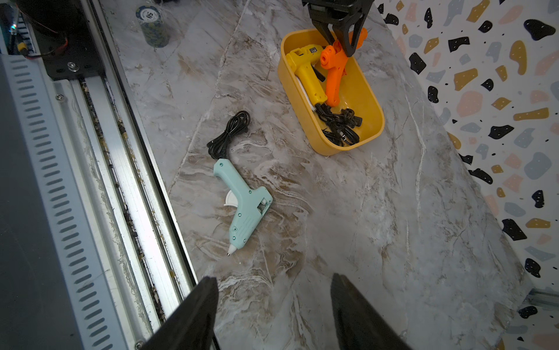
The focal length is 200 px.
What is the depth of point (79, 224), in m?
0.268
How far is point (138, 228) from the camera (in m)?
0.287
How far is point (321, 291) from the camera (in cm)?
34.1
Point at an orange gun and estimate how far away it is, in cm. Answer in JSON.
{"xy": [334, 59], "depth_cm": 34.0}
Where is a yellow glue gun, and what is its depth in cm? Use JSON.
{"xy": [301, 57], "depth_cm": 37.3}
